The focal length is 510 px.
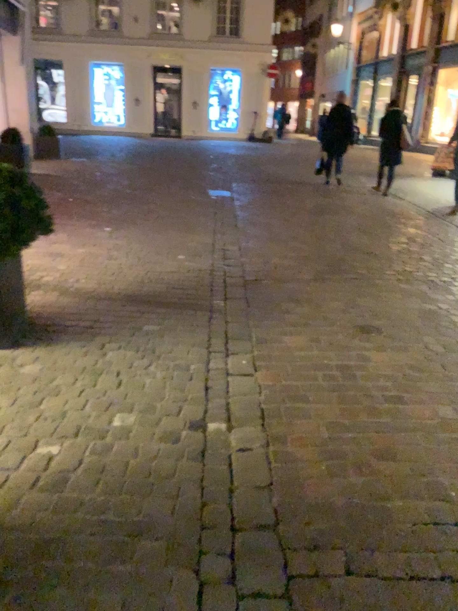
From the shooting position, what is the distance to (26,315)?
125 inches

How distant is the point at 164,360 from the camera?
2.77m

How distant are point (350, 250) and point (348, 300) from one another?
141 cm

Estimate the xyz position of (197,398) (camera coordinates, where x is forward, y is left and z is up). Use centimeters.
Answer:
(242, 14, -47)

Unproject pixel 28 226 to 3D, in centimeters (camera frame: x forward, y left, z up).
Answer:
(267, 104, 38)

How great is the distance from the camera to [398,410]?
236cm

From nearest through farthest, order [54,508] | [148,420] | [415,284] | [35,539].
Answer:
[35,539] < [54,508] < [148,420] < [415,284]

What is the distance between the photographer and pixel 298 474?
193 centimetres

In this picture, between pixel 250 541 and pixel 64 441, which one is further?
pixel 64 441

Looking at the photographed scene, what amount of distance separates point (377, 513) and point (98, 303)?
2.32 m

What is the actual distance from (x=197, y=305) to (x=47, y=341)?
41.9 inches

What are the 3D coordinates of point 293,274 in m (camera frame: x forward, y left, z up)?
(4.23, -0.54, 0.20)

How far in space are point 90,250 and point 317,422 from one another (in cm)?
300

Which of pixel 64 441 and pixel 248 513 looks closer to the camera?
pixel 248 513

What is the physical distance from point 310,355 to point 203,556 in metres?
1.48

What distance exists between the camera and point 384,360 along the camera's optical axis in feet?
9.26

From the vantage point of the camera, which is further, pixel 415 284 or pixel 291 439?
pixel 415 284

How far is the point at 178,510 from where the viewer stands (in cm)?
174

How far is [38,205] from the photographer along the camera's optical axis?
2.75 metres

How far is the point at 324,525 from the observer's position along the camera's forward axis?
66.7 inches

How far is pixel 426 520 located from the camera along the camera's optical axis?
5.64 ft

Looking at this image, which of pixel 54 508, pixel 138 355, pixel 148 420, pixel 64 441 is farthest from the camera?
pixel 138 355

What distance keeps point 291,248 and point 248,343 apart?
2.18 meters
